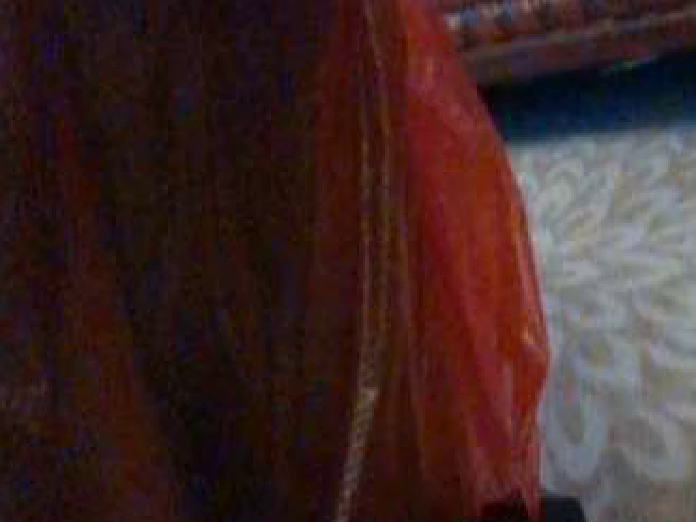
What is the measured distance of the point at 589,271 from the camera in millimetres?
518

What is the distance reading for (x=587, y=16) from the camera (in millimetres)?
600

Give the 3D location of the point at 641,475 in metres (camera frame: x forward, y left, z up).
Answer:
(0.364, -0.163, -0.090)

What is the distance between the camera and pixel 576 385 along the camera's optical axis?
43.6 centimetres

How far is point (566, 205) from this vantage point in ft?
2.00

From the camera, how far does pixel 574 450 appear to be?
39.6cm

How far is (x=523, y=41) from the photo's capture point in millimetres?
637

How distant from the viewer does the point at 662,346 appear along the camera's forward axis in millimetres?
428

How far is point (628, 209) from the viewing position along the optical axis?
0.57m

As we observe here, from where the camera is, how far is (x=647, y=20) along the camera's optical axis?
1.880 feet
